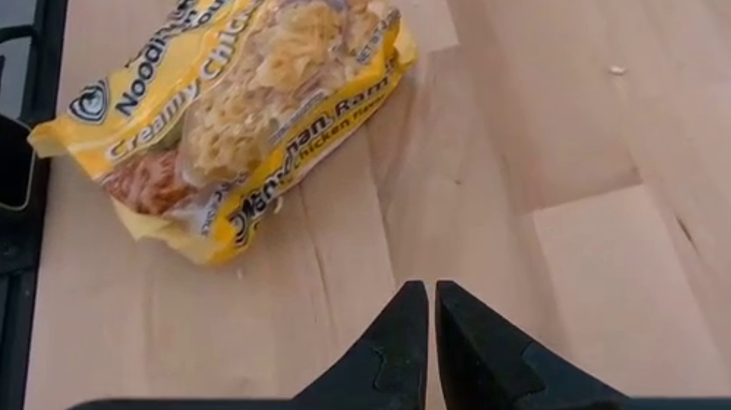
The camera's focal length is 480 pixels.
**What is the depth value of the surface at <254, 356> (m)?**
0.169 meters

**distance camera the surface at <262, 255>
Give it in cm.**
18.4 centimeters

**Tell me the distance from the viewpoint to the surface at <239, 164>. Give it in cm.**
15.8 centimeters

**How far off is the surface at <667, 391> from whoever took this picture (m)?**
0.134 meters

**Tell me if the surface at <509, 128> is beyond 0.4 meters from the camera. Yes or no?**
no

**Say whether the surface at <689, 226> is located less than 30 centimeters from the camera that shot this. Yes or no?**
yes

